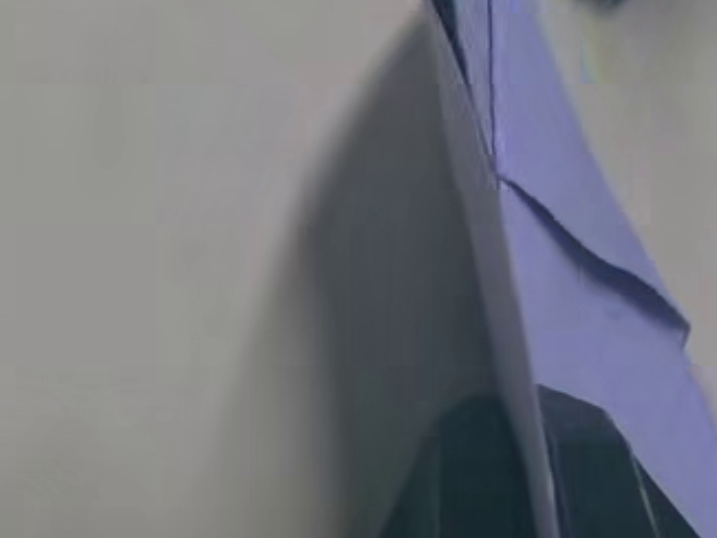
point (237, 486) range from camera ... 8.5 centimetres
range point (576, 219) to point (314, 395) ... 4.5 centimetres
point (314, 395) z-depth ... 9.3 centimetres
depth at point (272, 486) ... 8.7 centimetres
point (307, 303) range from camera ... 9.8 centimetres
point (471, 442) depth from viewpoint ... 7.4 centimetres
